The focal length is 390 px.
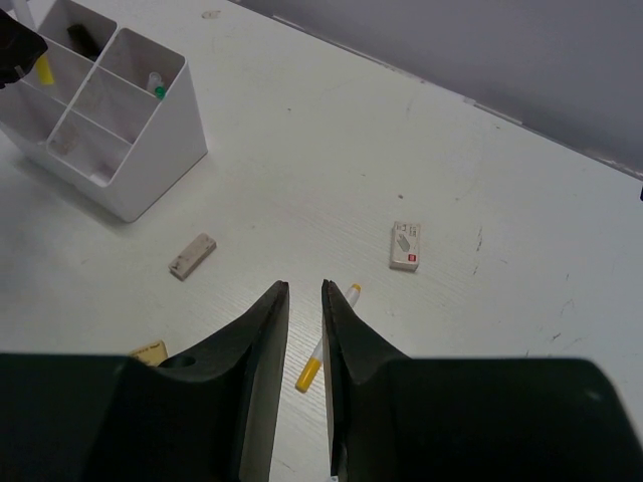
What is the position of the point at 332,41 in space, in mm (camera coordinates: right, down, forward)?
(18, -355, 676)

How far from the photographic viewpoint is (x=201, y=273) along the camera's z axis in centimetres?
43.1

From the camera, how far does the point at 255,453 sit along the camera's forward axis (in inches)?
3.05

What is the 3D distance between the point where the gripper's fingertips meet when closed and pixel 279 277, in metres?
0.288

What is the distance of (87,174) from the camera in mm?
475

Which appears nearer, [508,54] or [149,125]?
[149,125]

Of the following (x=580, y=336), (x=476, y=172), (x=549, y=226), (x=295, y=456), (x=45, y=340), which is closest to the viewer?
(x=295, y=456)

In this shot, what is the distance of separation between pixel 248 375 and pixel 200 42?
68.5 cm

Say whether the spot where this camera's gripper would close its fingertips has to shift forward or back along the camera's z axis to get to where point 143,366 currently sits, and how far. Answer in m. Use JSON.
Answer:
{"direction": "back", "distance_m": 0.113}

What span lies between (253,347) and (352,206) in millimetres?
411

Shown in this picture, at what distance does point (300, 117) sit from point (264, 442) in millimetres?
521

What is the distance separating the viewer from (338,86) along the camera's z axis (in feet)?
1.950

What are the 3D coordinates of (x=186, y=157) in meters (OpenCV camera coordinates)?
(-0.166, -0.110, 0.482)

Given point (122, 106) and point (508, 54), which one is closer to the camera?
point (122, 106)

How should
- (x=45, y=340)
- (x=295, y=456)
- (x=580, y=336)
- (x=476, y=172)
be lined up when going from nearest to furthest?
(x=295, y=456) < (x=45, y=340) < (x=580, y=336) < (x=476, y=172)

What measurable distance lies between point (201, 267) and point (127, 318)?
0.090 metres

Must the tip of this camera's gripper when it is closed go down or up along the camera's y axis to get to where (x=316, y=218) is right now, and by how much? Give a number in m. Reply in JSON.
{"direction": "up", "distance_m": 0.051}

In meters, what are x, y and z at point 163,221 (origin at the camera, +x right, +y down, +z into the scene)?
(-0.187, -0.030, 0.462)

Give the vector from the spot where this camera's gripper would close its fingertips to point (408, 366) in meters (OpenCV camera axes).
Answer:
(0.014, -0.006, -0.115)

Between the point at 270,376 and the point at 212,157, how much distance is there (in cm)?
46.2

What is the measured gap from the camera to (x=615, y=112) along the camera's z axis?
0.530m

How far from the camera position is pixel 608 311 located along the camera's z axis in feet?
1.434

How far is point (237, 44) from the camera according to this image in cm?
63.0

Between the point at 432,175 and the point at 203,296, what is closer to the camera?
the point at 203,296

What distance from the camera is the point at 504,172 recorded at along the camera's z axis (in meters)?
0.529

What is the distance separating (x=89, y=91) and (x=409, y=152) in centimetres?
39.2

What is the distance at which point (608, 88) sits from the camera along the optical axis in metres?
0.512
